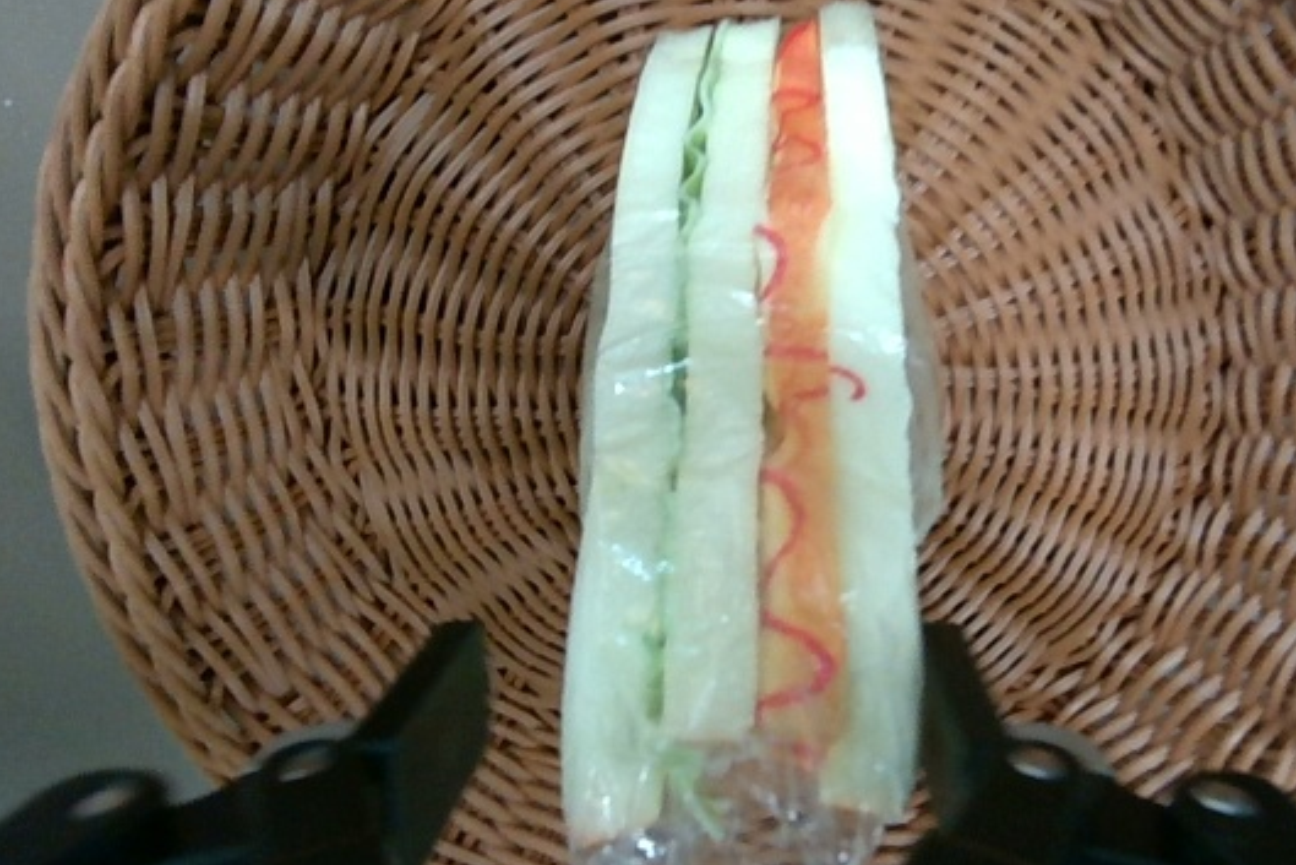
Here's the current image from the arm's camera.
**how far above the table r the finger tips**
8.9 cm

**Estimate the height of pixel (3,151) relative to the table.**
0.0 cm

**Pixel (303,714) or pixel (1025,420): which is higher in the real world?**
pixel (303,714)

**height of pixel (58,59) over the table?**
0.0 cm

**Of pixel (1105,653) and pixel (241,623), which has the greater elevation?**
pixel (241,623)

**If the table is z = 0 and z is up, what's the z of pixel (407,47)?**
1.7 cm

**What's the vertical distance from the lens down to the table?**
23.7 cm

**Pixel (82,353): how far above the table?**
5.5 cm

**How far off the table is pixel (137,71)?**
5.7 cm

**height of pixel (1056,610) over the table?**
1.6 cm

